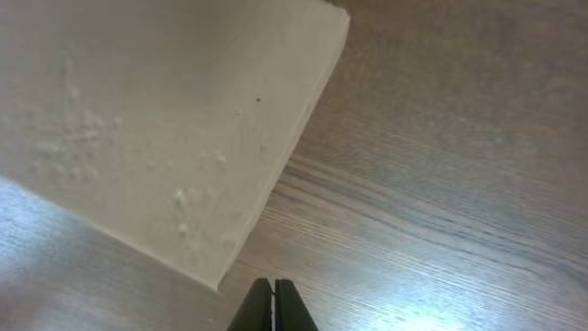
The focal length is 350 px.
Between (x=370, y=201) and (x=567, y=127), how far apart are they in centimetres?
14.4

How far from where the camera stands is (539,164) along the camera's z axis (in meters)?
0.26

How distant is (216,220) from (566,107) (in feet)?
0.82

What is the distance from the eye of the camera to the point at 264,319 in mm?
70

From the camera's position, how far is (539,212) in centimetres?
26.8

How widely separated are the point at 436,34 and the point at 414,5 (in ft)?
0.08

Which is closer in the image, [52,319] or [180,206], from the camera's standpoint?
[180,206]

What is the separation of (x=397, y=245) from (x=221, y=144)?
18.4cm

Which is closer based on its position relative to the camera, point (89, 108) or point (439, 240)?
point (89, 108)

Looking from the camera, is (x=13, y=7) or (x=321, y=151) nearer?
(x=13, y=7)

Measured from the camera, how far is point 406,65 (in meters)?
0.26

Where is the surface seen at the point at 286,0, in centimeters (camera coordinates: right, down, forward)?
(-0.3, -7.4, 15.8)

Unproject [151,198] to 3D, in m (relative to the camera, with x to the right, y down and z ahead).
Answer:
(-0.063, 0.015, 0.153)

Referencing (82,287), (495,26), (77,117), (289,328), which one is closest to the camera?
(289,328)

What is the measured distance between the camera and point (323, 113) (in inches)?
10.53

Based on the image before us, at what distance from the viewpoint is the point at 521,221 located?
270 mm

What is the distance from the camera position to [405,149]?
10.52 inches

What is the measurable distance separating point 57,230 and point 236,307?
17.8 centimetres

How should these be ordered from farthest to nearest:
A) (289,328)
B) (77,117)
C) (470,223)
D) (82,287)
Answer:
1. (82,287)
2. (470,223)
3. (77,117)
4. (289,328)

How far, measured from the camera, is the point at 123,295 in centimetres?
31.4

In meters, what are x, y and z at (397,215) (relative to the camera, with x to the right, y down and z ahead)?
(0.080, 0.038, 0.277)

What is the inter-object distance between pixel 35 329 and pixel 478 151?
0.43 m

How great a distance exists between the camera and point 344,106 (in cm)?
26.5
